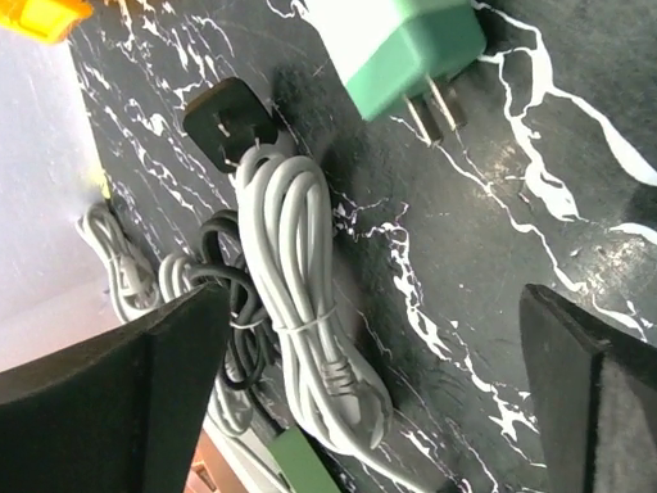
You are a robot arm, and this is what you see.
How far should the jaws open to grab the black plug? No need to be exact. 0.04 meters
